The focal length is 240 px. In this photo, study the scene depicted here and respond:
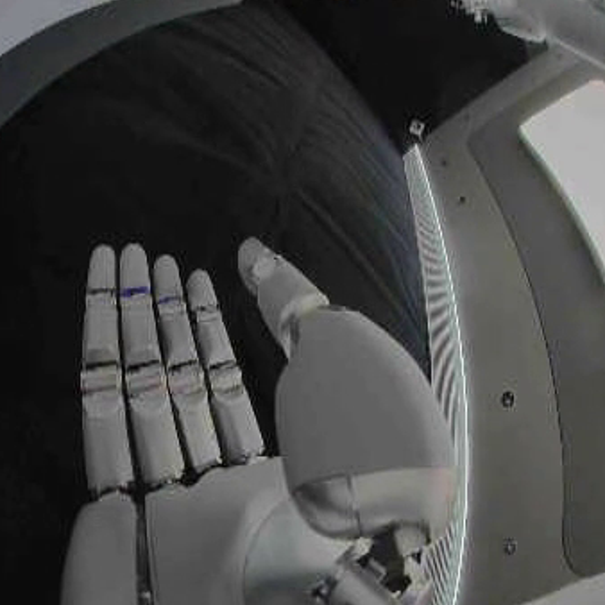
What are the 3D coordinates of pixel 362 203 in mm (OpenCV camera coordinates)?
(351, -457, 1346)

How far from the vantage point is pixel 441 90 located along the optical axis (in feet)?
5.957

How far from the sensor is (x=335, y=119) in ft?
4.790

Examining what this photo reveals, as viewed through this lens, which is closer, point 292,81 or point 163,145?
point 163,145

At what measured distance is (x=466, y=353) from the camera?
1306mm

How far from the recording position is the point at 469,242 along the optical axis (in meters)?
1.506

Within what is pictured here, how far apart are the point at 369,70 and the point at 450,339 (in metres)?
2.050

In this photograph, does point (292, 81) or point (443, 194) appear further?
point (443, 194)

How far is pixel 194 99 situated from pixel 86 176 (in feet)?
1.636

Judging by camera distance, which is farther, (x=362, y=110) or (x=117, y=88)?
(x=362, y=110)

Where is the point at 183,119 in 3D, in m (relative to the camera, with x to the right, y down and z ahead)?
(-0.400, -0.532, 0.699)

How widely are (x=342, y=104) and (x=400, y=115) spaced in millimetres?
933

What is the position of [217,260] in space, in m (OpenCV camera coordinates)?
(-0.242, -0.099, 0.662)

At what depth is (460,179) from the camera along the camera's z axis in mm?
1695

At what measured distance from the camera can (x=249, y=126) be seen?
90.1 centimetres

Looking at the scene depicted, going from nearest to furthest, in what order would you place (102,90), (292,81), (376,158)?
(102,90), (292,81), (376,158)

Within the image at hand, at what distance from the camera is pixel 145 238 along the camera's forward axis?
53.4 centimetres

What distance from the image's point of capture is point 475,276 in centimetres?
140.6

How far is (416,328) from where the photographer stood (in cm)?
141.9

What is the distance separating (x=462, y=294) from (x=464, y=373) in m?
0.425

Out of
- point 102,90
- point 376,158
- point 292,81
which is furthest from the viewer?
point 376,158

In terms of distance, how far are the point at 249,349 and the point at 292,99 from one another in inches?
45.28

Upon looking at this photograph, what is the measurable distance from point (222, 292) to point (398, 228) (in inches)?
54.65
